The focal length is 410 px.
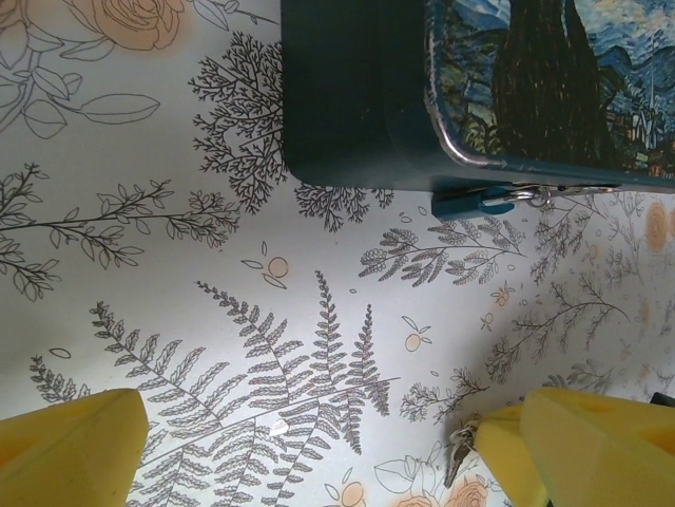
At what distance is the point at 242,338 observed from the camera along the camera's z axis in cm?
13.9

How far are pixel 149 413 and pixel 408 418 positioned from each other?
0.357ft

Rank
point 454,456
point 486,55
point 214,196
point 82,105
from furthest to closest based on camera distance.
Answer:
point 454,456 → point 214,196 → point 82,105 → point 486,55

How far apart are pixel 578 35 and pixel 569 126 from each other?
25mm

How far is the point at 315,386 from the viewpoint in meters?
0.16

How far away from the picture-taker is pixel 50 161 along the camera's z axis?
108 millimetres

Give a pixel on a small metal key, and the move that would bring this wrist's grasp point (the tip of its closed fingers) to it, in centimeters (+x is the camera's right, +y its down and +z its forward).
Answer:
(461, 448), offset (5.8, 6.2, 10.9)

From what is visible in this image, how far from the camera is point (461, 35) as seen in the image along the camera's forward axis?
84 millimetres

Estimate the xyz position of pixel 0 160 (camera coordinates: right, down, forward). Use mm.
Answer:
(-86, -24, 103)

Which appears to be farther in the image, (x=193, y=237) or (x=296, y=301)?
(x=296, y=301)

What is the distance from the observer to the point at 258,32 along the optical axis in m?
0.14

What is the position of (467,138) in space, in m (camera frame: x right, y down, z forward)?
(0.027, -0.024, 0.087)

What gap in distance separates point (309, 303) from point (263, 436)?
0.163 ft

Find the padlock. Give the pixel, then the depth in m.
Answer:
(473, 201), 0.164 m

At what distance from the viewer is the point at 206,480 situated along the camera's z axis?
0.14 meters

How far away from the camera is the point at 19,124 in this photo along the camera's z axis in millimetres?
104

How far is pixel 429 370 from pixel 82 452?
14.5 cm

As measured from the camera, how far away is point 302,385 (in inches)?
6.00

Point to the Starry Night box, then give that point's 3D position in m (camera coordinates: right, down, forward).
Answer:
[526, 85], at (0.044, -0.040, 0.097)

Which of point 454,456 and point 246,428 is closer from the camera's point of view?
point 246,428
